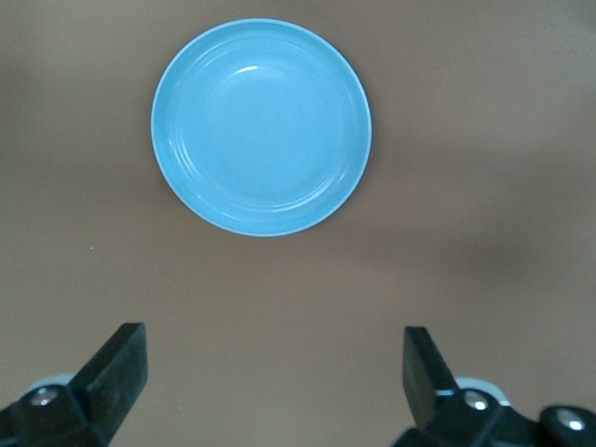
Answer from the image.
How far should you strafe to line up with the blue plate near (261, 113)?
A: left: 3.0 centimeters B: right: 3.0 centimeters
A
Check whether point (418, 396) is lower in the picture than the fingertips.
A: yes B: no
A
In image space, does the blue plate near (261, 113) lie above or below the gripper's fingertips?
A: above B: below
A
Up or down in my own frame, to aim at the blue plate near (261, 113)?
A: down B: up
B
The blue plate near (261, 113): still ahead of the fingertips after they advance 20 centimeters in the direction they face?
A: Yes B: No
A
